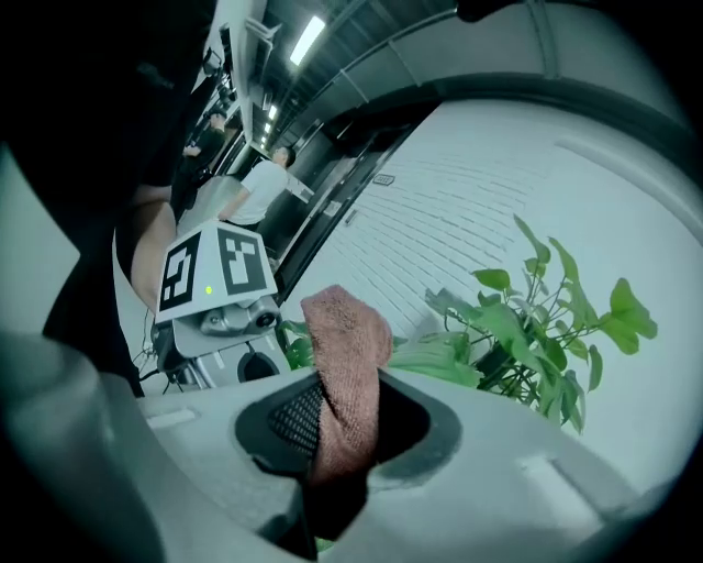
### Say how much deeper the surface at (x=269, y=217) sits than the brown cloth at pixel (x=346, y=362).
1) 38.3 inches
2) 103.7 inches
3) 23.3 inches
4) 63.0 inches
2

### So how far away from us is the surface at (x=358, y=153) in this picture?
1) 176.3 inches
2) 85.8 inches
2

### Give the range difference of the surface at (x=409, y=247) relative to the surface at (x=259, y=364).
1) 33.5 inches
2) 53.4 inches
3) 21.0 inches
1

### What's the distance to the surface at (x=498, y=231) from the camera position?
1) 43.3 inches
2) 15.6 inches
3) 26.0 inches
3

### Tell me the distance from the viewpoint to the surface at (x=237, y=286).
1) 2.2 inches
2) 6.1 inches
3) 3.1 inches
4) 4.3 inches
4

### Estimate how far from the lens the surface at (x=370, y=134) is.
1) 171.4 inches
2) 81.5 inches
2

